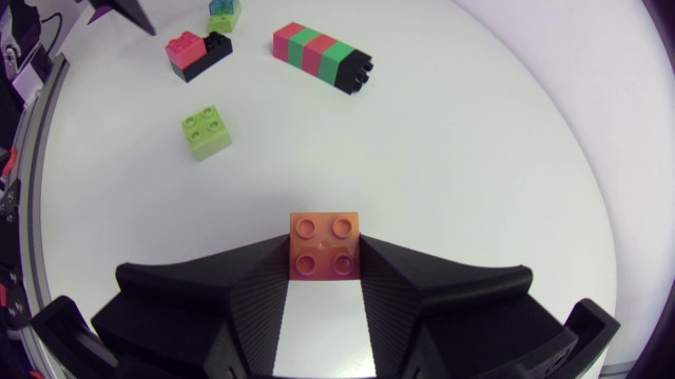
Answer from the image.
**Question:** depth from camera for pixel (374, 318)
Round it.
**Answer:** 0.07 m

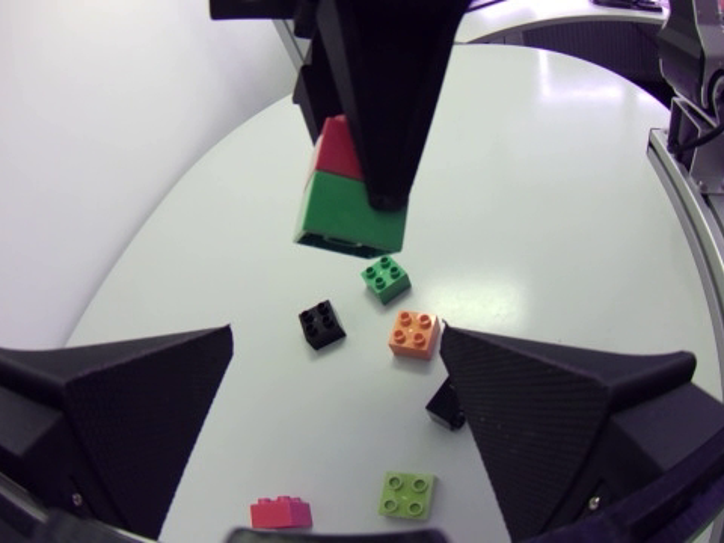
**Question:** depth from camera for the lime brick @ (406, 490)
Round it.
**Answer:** 0.18 m

